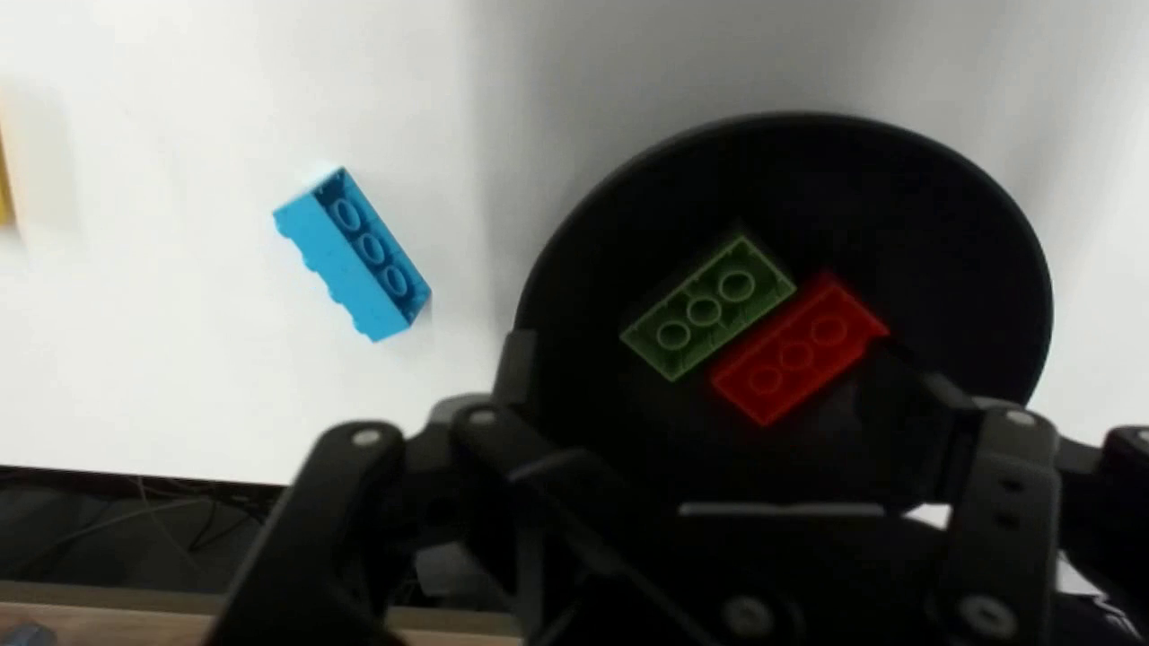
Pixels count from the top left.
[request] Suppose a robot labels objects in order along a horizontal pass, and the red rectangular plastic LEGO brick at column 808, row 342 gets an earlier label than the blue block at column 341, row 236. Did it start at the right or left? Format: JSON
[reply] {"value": "right"}
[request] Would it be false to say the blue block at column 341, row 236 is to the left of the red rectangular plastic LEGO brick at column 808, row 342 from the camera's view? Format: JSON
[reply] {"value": "no"}
